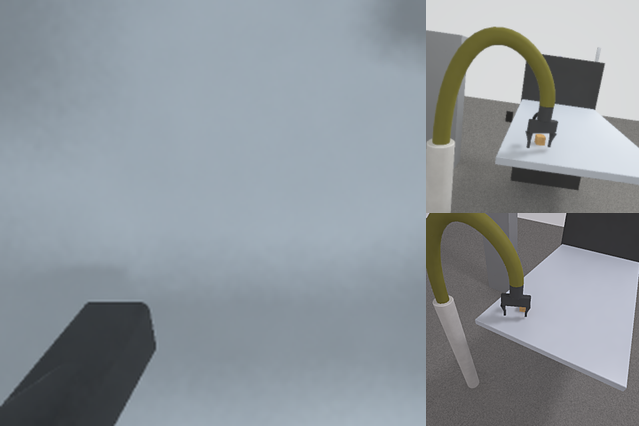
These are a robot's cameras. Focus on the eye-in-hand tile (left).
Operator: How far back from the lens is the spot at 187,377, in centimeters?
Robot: 11.1cm or so.
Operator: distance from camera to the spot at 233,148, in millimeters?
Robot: It's 88mm away.
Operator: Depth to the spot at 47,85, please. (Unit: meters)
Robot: It's about 0.092m away.
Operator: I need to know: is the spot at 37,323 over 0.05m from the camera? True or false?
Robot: True.
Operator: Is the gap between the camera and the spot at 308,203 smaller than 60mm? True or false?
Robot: False.
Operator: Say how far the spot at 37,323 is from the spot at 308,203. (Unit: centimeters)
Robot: That's roughly 5.9cm.
